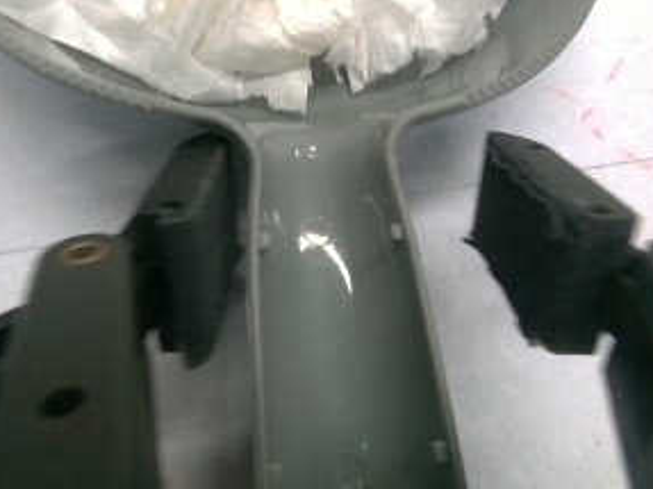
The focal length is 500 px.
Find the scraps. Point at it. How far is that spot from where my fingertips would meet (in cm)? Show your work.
Where the fingertips would meet: pixel (349, 194), depth ≈ 10.8 cm
Scraps: pixel (255, 12), depth ≈ 11.0 cm
Forward = object depth - fingertip depth = 11.0 - 10.8 = 0.2 cm
Right of the fingertips ≈ -2.1 cm
Down from the fingertips ≈ -4.1 cm
Straight-line distance = sqrt(forward^2 + right^2 + down^2) = sqrt(0.2^2 + (-2.1)^2 + (-4.1)^2) = 4.6 cm
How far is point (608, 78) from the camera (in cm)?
14.7
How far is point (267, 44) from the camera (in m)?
0.109
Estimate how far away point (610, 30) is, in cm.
15.4
